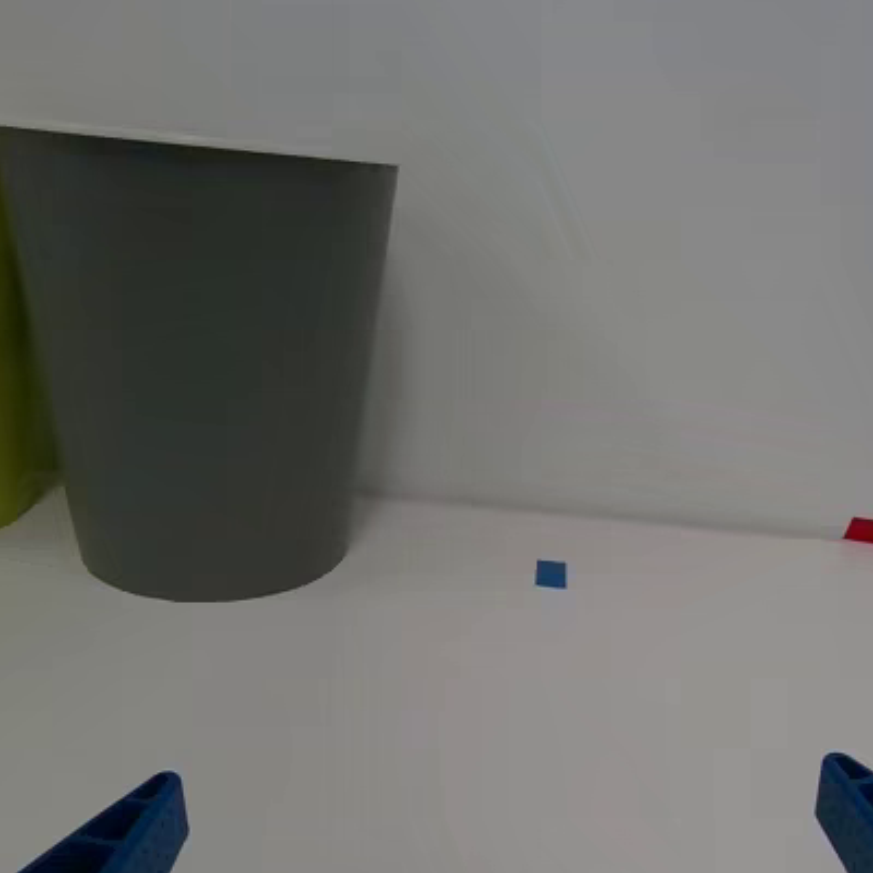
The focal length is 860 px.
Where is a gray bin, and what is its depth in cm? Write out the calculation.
Pixel: (206, 361)
Edge pixels: (42, 358), (363, 390)
Apparent size = √((363 - 42)² + (390 - 358)²) = 323 px
True size ≈ 16.1 cm
Distance = focal length × true size / apparent size = 860 × 16.1 / 323 = 42.9 cm
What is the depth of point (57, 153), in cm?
35.5
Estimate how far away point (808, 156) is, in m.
0.53
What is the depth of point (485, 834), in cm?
32.2
